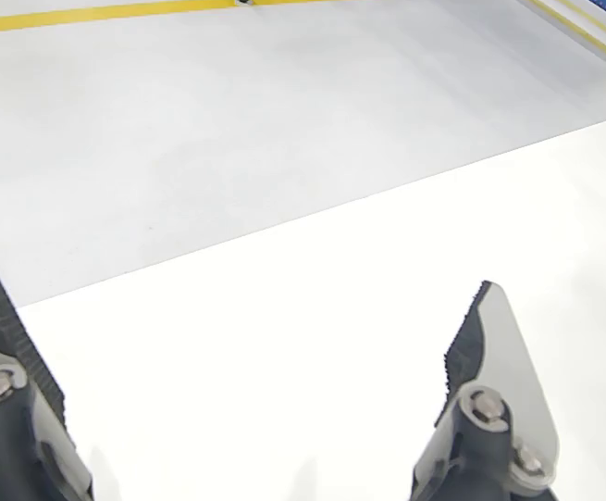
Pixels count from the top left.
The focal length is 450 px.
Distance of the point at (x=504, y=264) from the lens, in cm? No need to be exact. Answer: 44cm
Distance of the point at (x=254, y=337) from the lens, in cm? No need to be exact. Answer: 31cm
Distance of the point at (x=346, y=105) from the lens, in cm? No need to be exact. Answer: 167cm
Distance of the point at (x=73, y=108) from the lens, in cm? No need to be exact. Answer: 128cm
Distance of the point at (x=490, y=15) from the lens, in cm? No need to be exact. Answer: 261cm
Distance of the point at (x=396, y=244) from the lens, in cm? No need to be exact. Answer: 41cm
